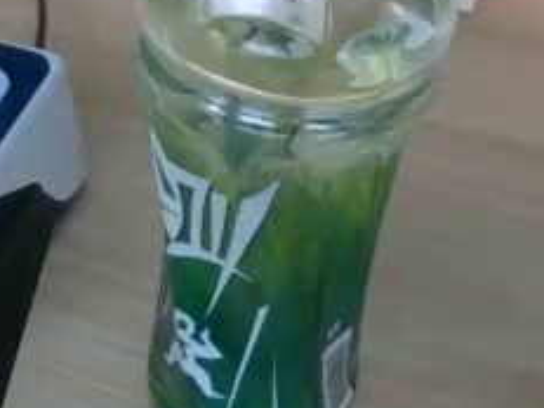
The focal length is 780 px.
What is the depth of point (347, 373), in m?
0.245
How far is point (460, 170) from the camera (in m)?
0.388
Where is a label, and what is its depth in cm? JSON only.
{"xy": [269, 225], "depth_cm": 17.0}
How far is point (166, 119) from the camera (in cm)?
15.8
